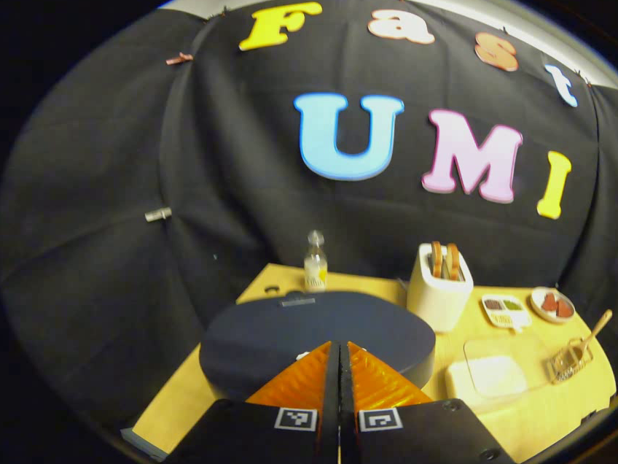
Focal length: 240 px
- How far away from the viewer does the spot at pixel x=337, y=187 sit, in metres? Number only.
= 0.701
- How far away from the viewer does the spot at pixel x=292, y=395 sit, in metres? Number only.
= 0.078
- How far away from the viewer does the spot at pixel x=299, y=403 sit, in metres? Number only.
= 0.071
- How far away from the viewer does the spot at pixel x=309, y=188 sit, in metres? Number only.
= 0.725
- How far away from the viewer does the spot at pixel x=248, y=171 sit, in metres? Number only.
= 0.715
- How far away from the viewer does the spot at pixel x=490, y=277 sit, in metres? Number only.
= 0.676
